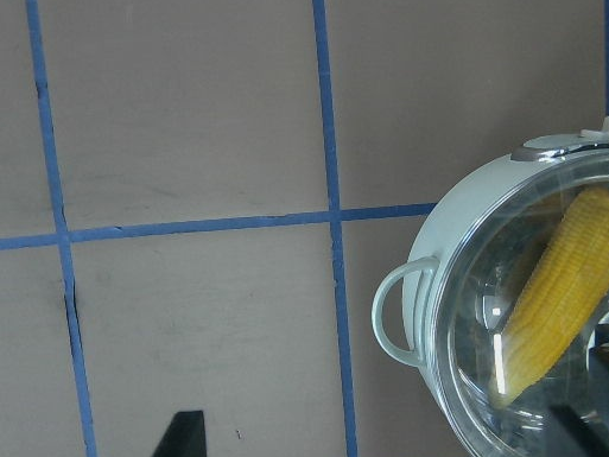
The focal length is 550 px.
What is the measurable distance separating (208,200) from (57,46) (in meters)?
0.180

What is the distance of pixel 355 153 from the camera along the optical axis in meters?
0.469

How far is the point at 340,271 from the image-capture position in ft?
1.587

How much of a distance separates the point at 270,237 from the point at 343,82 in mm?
148

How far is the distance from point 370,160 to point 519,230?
0.441 feet

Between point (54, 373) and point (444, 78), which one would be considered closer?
point (444, 78)

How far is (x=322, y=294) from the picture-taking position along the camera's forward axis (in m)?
0.487

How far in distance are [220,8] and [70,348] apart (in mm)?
328

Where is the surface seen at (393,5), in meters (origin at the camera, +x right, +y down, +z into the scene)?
(0.074, -0.186, 0.452)

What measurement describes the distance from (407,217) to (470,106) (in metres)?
0.108

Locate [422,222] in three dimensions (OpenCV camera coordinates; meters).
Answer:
(0.102, -0.005, 0.474)

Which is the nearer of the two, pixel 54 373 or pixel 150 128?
pixel 150 128

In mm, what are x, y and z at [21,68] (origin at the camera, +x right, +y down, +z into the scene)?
(-240, -137, 476)

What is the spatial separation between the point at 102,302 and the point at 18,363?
9.9 cm

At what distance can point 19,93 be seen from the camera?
479mm

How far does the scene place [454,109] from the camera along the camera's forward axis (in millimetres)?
460

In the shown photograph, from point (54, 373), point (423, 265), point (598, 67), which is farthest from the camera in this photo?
point (54, 373)

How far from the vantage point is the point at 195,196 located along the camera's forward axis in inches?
18.98

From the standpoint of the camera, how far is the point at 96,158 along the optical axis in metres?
0.483

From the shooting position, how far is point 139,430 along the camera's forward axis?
513 millimetres

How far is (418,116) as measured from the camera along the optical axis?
1.516 feet

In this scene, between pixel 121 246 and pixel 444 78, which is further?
pixel 121 246

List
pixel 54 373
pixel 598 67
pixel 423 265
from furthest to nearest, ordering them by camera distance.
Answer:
pixel 54 373, pixel 598 67, pixel 423 265
